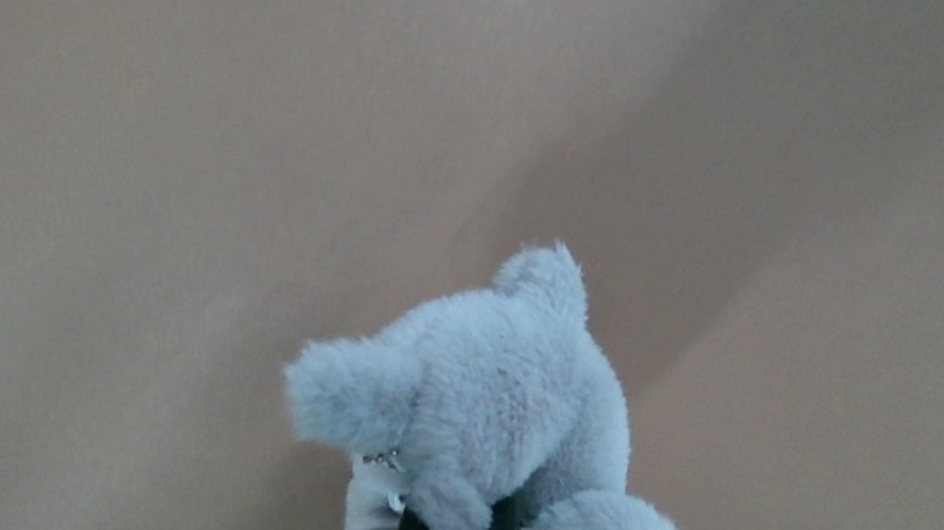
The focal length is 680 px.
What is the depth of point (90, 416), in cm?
25.1
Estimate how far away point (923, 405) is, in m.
0.274
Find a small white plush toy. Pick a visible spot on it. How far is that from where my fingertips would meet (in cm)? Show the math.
Where the fingertips would meet: at (466, 497), depth ≈ 16.4 cm
Small white plush toy: at (485, 397), depth ≈ 14.4 cm
Forward = object depth - fingertip depth = 14.4 - 16.4 = -2.0 cm
Right of the fingertips ≈ 0.5 cm
Down from the fingertips ≈ -2.9 cm
Total distance = sqrt(forward^2 + right^2 + down^2) = sqrt((-2.0)^2 + 0.5^2 + (-2.9)^2) = 3.6 cm
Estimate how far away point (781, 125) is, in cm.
25.1
